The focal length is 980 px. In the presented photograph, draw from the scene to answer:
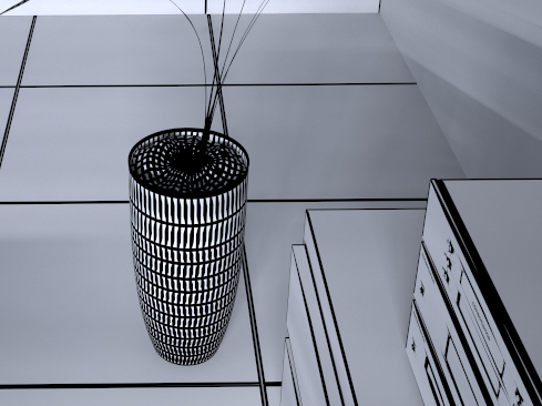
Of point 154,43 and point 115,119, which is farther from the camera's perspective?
point 154,43

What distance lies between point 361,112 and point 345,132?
130mm

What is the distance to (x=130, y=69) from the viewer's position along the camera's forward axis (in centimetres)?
297

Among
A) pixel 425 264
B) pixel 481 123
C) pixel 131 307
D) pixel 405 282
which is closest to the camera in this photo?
pixel 425 264

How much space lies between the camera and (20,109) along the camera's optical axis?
8.97ft

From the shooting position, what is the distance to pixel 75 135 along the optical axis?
2632 millimetres

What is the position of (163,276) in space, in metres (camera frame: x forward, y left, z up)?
(1.78, 0.19, -0.13)

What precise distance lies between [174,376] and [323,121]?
3.48 feet

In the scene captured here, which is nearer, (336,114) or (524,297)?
(524,297)

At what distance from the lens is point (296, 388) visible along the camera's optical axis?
5.41 feet

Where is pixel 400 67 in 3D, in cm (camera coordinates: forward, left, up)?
(308, -40, 42)

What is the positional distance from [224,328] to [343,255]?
460 mm

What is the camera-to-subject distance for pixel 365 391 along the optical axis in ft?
4.30

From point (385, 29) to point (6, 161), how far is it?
1.42 m

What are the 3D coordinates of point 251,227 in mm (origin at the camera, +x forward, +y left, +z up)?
(2341, 48, -57)

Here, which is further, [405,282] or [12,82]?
[12,82]

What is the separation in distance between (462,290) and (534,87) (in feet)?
3.62

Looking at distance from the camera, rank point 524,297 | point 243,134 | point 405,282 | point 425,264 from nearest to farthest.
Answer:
point 524,297, point 425,264, point 405,282, point 243,134

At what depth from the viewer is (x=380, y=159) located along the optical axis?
2.62m

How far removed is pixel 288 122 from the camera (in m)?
2.76

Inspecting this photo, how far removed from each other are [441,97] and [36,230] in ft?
3.87

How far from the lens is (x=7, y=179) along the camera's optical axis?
2441 mm

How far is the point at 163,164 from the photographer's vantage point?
1.75 metres
